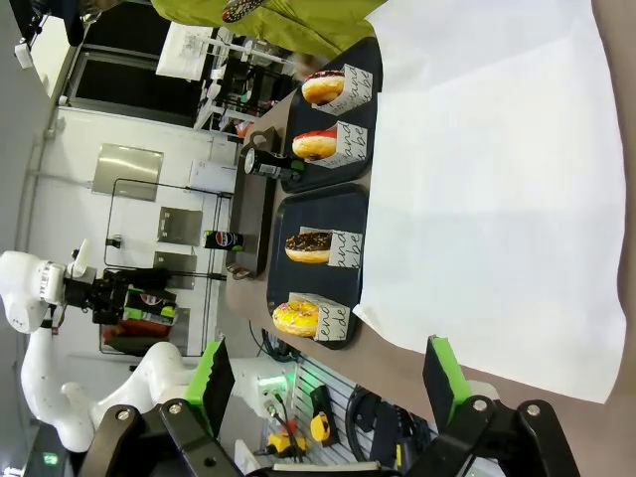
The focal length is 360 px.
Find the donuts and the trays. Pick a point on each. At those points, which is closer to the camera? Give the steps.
Donuts: pixel (298, 318), depth ≈ 55.0 cm
Trays: pixel (308, 283), depth ≈ 66.5 cm
Depths: 55.0 < 66.5
Answer: donuts
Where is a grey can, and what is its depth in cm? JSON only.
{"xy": [268, 167], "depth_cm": 68.3}
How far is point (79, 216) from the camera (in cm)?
334.3
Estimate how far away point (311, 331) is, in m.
0.537
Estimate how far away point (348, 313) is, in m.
0.535
